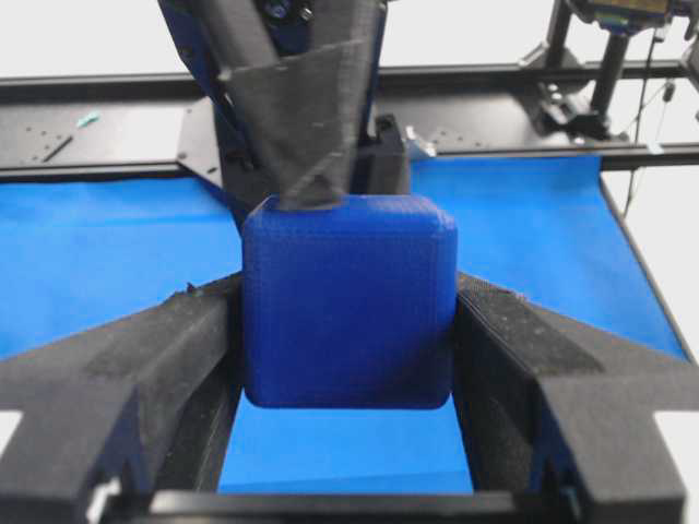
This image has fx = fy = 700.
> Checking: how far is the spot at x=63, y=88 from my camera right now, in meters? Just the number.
0.760
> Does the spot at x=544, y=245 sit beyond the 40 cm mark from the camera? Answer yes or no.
yes
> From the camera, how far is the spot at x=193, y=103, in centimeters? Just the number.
76.2
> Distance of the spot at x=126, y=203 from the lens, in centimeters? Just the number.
63.4
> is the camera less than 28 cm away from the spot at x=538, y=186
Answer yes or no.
no
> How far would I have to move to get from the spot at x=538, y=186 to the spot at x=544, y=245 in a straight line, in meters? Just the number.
0.076
